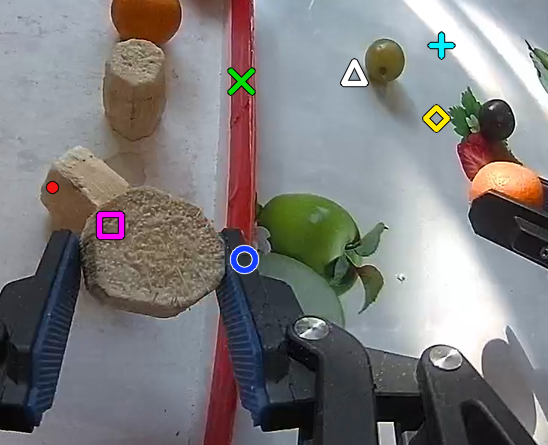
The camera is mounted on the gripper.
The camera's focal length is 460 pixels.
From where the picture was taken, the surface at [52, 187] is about 146 mm away.
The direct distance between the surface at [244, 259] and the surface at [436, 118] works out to 217 mm.
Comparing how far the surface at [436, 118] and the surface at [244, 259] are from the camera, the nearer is the surface at [244, 259].
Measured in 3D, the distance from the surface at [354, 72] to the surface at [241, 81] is 97 mm.
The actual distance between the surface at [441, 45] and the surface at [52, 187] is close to 303 mm.
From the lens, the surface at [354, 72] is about 271 mm away.
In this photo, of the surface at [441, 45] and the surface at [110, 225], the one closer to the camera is the surface at [110, 225].
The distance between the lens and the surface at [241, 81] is 204 mm.
